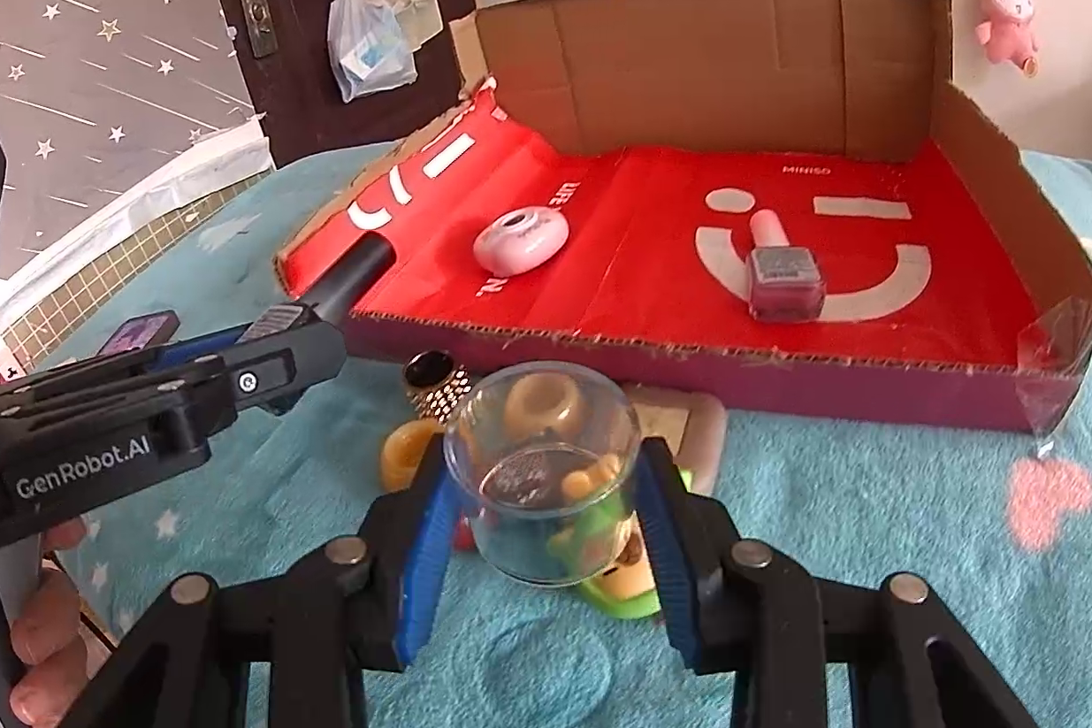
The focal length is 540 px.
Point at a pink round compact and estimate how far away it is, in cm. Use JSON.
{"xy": [528, 236], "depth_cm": 29.0}
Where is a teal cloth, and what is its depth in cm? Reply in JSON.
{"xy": [543, 723], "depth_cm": 12.1}
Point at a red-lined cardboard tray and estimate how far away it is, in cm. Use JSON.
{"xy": [656, 112], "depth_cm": 39.2}
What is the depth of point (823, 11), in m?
0.294
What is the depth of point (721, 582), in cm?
7.3
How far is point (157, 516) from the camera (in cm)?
20.2
